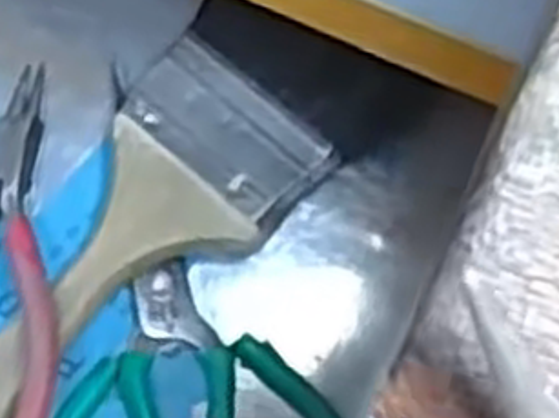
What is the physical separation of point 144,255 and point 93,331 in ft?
0.097

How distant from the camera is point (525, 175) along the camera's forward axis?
0.176m

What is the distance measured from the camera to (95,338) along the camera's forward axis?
396 millimetres

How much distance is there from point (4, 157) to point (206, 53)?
2.68 inches

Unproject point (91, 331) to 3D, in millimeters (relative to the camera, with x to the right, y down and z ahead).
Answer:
(-56, 36, 396)

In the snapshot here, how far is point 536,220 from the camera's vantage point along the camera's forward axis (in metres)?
0.175

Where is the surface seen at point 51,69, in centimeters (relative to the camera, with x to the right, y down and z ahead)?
(-7.1, -4.3, 42.0)

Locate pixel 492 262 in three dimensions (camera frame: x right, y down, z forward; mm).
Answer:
(27, 7, 175)

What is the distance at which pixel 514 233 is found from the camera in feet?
0.574

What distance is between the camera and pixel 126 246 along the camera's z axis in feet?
1.272

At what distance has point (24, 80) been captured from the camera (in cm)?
41.5

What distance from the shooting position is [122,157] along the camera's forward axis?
1.298ft

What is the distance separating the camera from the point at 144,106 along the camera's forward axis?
0.398 metres

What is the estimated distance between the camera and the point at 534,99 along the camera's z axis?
0.581ft
